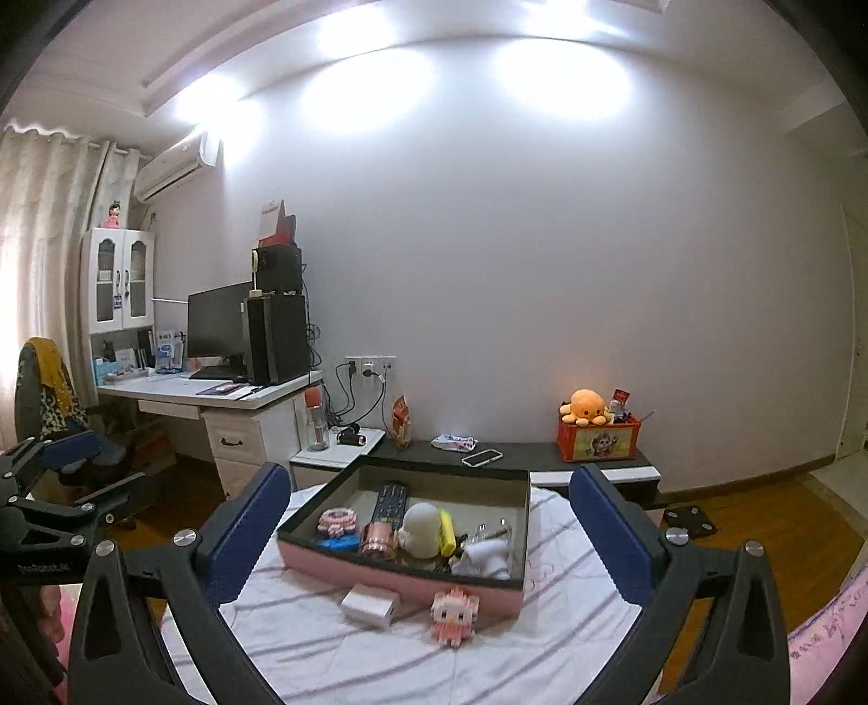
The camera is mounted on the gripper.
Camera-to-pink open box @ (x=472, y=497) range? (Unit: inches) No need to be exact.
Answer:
Approximately 19in
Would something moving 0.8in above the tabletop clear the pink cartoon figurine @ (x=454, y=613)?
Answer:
No
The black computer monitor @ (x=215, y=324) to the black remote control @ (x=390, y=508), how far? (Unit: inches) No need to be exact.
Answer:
Approximately 59in
